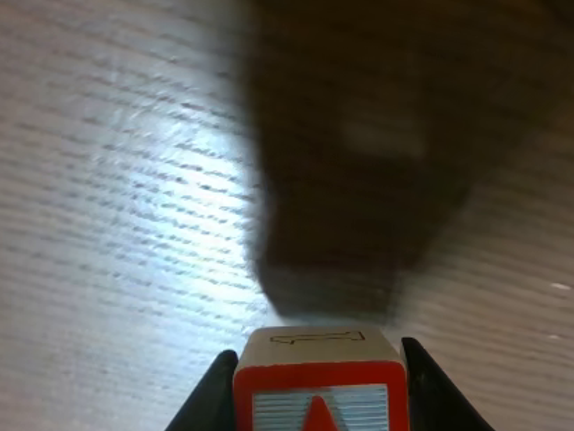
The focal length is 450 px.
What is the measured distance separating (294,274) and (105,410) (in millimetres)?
78

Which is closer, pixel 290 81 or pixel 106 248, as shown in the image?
pixel 290 81

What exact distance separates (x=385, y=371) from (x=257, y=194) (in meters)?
0.04

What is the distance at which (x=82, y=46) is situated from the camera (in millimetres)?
83

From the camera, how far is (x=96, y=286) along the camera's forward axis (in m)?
0.11

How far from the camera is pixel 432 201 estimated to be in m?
0.10

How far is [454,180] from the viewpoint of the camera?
0.306 feet

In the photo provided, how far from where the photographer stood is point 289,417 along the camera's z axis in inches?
2.91

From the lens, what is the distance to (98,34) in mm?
81

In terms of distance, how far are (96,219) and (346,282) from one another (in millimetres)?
59

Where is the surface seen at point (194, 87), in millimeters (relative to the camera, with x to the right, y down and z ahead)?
(-17, -24, 86)

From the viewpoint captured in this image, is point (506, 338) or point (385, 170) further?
point (506, 338)

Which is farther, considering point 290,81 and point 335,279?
point 335,279

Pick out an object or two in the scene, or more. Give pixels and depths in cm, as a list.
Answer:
- cube (319, 419): 7.4 cm

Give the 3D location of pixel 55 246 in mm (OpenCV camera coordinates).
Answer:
(-53, 7, 106)

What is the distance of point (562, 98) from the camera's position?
0.08 metres

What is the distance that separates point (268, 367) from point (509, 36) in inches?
2.80

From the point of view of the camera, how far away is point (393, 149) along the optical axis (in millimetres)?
90
